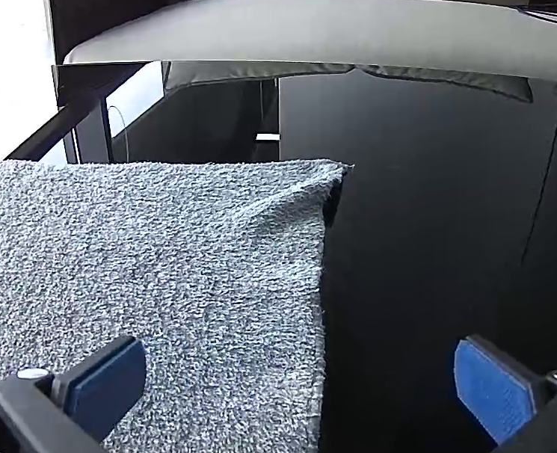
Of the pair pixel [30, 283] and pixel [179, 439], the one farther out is pixel [30, 283].
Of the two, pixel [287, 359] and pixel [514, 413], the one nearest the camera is pixel [514, 413].
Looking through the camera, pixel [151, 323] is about 8.9 inches away.
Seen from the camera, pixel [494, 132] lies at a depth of 15.7 inches.
